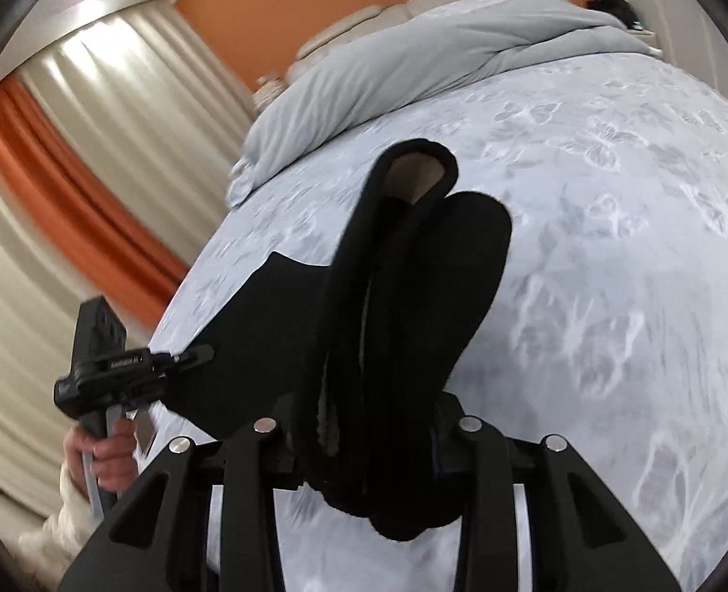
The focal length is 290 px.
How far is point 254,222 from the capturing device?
0.78 m

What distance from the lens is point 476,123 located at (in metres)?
0.47

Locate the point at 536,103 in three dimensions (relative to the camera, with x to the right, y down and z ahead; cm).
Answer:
(34.4, -38.3, 41.6)

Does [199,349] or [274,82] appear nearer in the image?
[199,349]

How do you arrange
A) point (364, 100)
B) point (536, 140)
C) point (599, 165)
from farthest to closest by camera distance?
1. point (364, 100)
2. point (536, 140)
3. point (599, 165)

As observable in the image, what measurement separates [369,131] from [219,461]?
881 mm

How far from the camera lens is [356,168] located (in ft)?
2.02

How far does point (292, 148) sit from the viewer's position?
902 millimetres

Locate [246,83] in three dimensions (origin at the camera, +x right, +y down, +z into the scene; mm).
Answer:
(-978, -1756, 1820)

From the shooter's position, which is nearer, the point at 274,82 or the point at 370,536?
the point at 370,536

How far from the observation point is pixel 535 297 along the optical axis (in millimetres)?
222

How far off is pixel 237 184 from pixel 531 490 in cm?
119.0

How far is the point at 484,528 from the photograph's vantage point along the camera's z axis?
0.140ft

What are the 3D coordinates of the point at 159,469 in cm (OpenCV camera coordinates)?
(-5.6, 4.8, 5.6)

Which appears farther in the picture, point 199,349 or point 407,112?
point 407,112

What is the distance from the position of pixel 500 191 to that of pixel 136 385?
47.3cm

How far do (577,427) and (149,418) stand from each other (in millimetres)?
720

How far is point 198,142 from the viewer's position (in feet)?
5.04

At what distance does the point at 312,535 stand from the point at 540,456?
0.749 ft

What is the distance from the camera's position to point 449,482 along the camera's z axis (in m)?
0.07

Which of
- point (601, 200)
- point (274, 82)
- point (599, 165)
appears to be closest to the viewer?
point (601, 200)

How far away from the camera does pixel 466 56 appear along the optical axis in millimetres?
591

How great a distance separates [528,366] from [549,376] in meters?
0.02
